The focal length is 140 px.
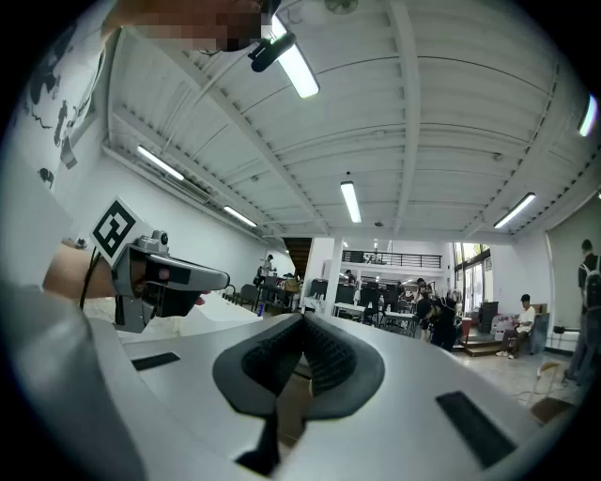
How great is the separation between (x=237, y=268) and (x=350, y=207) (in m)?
4.885

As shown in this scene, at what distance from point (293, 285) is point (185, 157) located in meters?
4.567

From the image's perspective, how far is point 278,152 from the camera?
2085 millimetres

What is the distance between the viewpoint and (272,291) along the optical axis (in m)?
4.593

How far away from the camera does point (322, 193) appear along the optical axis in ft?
9.651

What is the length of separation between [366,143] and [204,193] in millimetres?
4132

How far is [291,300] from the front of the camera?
4.361 m

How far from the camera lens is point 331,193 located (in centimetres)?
284.8

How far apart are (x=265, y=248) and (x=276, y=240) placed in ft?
2.456

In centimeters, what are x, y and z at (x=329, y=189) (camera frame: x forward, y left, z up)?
(274.2, -53.9, 106.6)

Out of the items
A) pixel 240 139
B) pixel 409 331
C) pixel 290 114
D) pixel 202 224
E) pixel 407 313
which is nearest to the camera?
pixel 290 114

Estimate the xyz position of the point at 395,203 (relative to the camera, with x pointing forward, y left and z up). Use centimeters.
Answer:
(261.2, -195.3, 81.2)

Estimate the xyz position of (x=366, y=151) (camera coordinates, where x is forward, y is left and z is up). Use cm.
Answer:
(172.1, -91.2, 128.5)

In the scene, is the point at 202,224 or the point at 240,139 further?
the point at 202,224

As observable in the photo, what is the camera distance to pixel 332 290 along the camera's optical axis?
12.678ft

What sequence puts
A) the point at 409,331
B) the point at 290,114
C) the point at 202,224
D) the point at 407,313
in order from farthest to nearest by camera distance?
the point at 202,224 > the point at 407,313 > the point at 409,331 > the point at 290,114

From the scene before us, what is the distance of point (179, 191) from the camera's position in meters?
3.226

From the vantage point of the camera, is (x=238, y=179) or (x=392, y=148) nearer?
(x=392, y=148)

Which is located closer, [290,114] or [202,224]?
[290,114]

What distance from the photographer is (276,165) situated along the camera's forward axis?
221.9 cm

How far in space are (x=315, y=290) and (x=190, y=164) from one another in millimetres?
4672

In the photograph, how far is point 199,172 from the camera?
260.5cm

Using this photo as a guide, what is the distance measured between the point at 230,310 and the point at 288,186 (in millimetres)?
2324
